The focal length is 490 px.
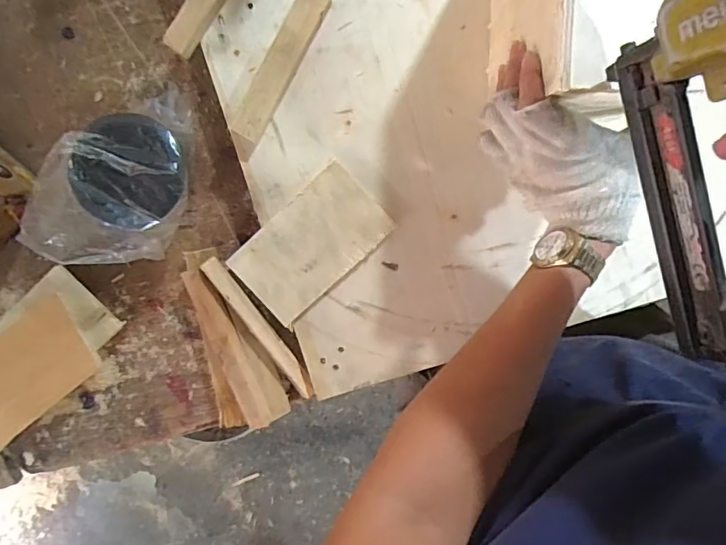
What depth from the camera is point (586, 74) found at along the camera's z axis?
324mm

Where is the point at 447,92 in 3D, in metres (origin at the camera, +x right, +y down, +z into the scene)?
(0.082, -0.177, 0.483)

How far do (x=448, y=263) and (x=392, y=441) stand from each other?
0.714 feet

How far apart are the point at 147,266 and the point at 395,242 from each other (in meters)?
0.269

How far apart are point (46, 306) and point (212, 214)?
213mm

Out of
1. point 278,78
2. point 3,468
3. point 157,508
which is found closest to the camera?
point 278,78

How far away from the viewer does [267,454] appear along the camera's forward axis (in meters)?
1.352

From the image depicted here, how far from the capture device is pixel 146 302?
537 millimetres

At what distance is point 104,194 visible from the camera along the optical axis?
45.0cm

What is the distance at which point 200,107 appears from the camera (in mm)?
511

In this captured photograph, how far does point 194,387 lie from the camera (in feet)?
1.825

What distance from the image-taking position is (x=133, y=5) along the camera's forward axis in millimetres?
495

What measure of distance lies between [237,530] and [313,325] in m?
1.137

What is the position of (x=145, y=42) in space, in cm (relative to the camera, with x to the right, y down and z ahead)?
(-22.2, -23.4, 49.7)

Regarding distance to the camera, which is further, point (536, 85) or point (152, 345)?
point (152, 345)

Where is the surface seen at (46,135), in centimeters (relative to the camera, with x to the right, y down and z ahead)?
(-32.7, -14.1, 50.0)

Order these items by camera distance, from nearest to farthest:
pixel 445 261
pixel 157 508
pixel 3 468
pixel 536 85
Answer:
pixel 536 85 → pixel 445 261 → pixel 3 468 → pixel 157 508

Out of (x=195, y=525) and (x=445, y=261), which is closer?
(x=445, y=261)

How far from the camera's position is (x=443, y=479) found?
331 mm

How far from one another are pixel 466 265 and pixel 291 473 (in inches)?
42.06

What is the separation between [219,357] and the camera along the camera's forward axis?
1.713 ft

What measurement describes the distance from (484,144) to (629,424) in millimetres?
242

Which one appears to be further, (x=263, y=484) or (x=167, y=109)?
(x=263, y=484)
